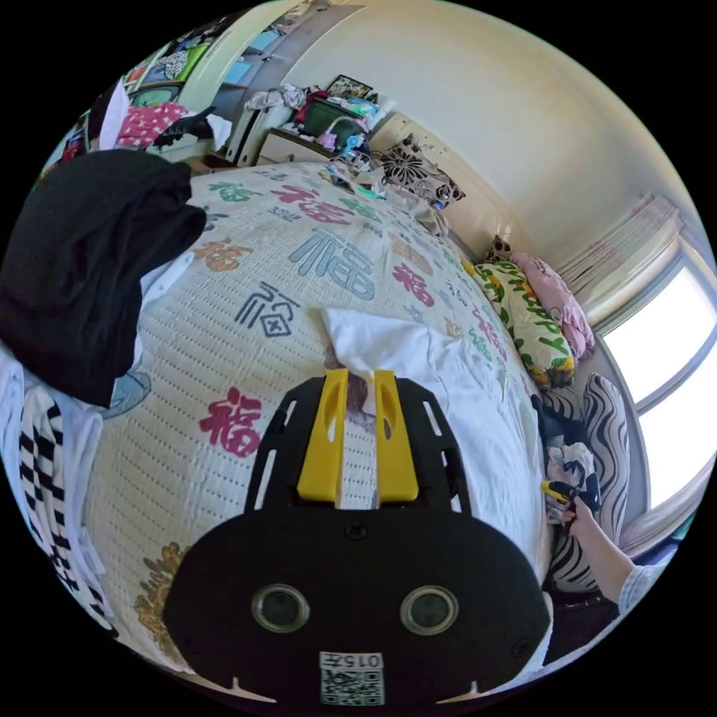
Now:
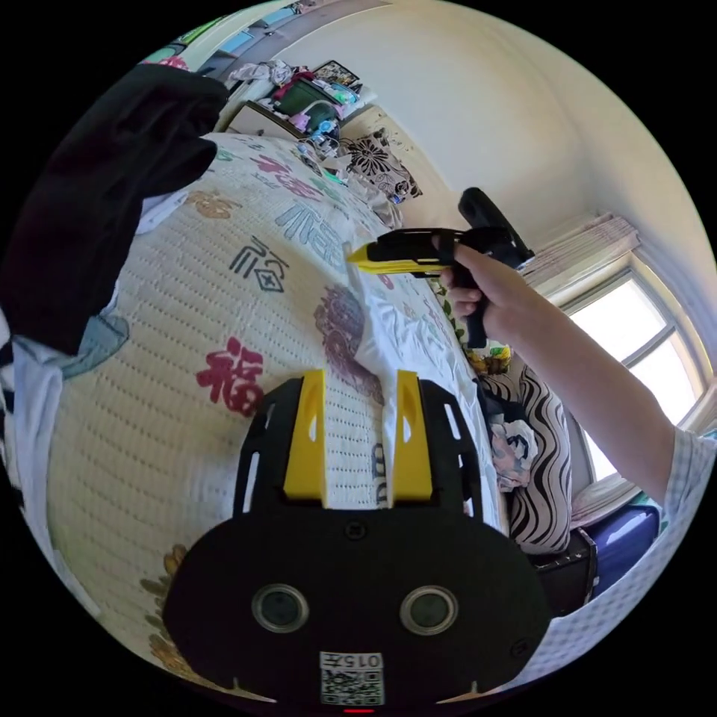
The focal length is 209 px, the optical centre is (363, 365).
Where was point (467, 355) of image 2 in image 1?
[527, 367]
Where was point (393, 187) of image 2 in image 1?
[434, 193]
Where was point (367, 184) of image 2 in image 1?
[405, 193]
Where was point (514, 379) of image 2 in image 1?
[579, 393]
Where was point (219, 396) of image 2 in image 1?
[217, 440]
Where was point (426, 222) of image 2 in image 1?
[475, 225]
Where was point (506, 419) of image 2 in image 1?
[566, 441]
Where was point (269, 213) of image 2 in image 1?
[282, 251]
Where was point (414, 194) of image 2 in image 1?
[457, 197]
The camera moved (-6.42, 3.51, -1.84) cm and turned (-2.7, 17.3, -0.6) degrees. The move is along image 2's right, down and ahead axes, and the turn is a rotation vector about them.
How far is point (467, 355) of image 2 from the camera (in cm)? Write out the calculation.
In image 1: (527, 367)
Lens distortion: too large to triangulate
Estimated depth ~ 132.1 cm
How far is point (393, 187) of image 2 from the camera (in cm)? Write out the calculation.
In image 1: (434, 193)
Lens distortion: too large to triangulate
Estimated depth ~ 138.3 cm
